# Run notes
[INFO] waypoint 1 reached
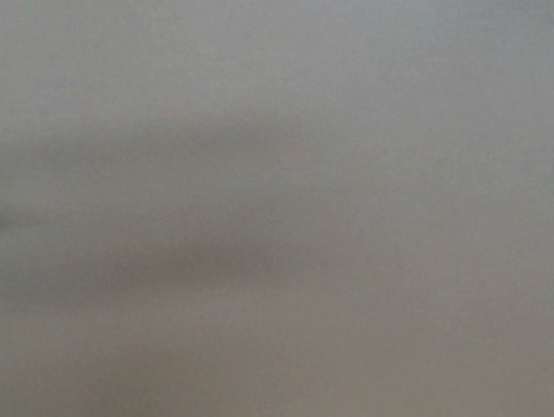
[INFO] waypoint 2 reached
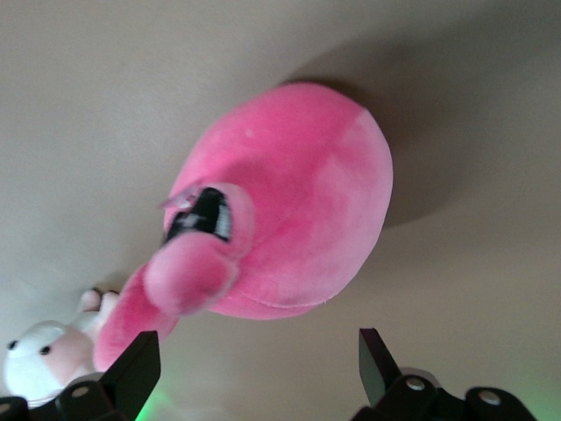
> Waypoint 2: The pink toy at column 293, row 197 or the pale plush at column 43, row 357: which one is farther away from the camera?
The pale plush
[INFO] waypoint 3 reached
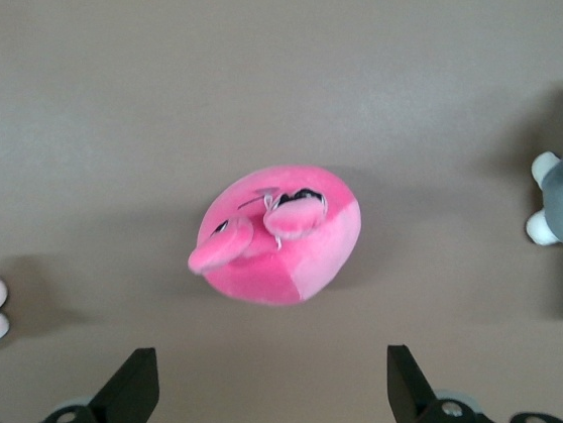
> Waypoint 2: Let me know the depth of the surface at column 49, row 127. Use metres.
0.38 m
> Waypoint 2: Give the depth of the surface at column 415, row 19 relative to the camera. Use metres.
0.21 m
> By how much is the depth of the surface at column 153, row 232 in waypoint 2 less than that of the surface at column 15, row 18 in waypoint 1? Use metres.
0.14 m
